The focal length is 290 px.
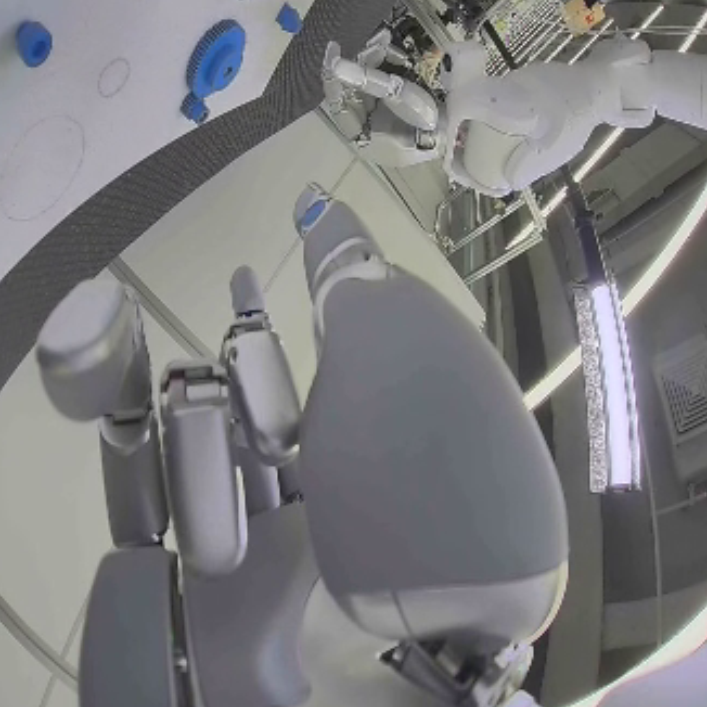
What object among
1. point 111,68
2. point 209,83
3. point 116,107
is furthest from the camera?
point 209,83

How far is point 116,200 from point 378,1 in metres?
0.533

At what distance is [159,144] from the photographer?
21.7cm

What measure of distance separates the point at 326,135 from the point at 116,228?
1.191 meters

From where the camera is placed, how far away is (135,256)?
0.787m

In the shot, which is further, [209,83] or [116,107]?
[209,83]

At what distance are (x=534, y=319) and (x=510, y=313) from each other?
25.4 cm

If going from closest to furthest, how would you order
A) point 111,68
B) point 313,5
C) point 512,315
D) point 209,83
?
point 111,68, point 209,83, point 313,5, point 512,315

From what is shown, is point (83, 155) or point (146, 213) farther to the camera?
point (146, 213)

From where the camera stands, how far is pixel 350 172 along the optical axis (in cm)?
127.9

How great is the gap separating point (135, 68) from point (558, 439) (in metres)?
2.955

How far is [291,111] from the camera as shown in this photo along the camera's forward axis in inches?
21.83

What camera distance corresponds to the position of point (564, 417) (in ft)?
7.222

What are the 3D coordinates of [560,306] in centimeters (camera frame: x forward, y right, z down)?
(244.9, 201.5, -32.9)

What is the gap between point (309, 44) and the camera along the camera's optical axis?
1.112 ft

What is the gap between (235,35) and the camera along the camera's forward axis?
0.175 meters

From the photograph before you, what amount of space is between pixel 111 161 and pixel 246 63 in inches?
6.78

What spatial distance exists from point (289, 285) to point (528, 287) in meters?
2.499

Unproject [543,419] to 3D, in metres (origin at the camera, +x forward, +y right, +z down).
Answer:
(2.334, 1.708, 0.494)

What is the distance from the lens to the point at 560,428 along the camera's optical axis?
221.6cm

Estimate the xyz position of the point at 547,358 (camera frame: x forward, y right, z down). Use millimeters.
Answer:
(2443, 1828, 65)

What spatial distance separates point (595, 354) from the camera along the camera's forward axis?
0.544m
